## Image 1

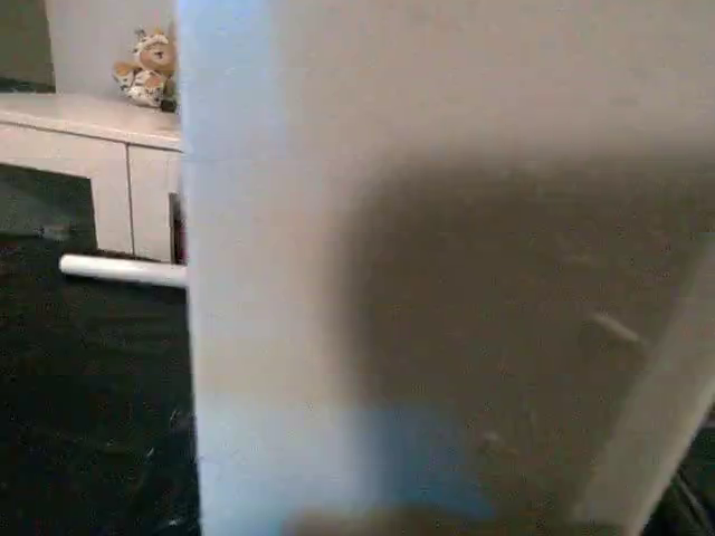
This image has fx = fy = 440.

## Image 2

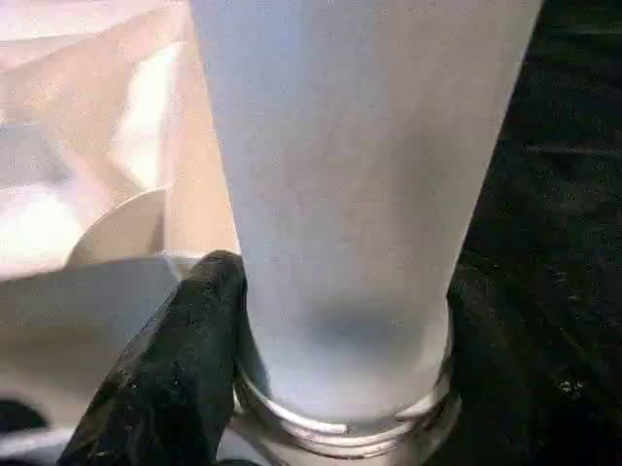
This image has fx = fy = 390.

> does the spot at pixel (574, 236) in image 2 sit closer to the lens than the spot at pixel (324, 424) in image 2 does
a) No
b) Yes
a
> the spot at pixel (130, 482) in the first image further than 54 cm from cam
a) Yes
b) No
b
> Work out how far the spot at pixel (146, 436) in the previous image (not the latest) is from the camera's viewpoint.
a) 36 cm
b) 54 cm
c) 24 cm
a
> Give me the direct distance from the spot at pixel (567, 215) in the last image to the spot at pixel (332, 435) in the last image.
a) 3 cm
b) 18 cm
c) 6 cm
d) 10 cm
b
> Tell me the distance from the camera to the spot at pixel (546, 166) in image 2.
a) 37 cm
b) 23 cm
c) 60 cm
b
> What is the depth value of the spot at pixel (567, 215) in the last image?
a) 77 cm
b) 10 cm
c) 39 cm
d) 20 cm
d
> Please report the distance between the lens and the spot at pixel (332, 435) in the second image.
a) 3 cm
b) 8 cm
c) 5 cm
b
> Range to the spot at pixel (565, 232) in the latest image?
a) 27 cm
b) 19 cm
b
